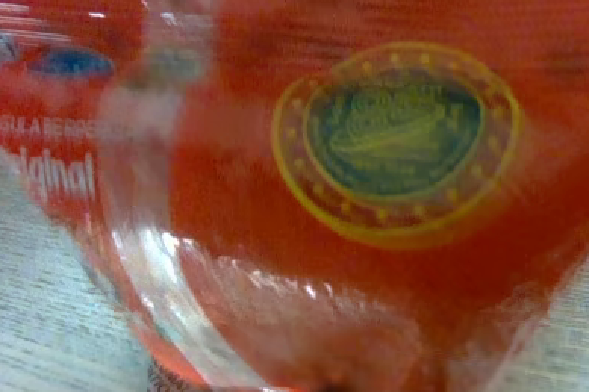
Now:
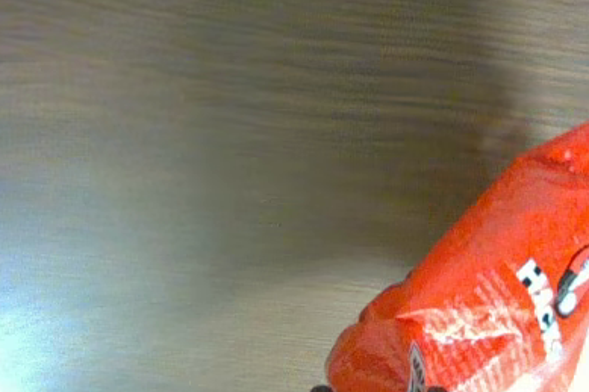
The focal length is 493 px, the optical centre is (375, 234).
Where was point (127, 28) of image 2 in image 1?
out of view
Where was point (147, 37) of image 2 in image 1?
out of view
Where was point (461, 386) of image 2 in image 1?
moved
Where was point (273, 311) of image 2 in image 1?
[3, 197]
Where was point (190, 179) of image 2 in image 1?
out of view
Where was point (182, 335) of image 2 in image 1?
out of view
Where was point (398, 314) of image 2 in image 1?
moved
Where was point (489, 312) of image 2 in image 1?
moved
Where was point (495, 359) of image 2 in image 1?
moved
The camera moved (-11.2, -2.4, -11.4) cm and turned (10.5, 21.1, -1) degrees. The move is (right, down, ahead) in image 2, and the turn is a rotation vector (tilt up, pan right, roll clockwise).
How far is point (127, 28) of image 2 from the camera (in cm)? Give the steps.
Match in image 1: out of view, so can't triangulate
Depth ≈ 18.4 cm
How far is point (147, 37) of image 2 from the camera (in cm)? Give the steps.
Match in image 1: out of view, so can't triangulate
Depth ≈ 18.5 cm
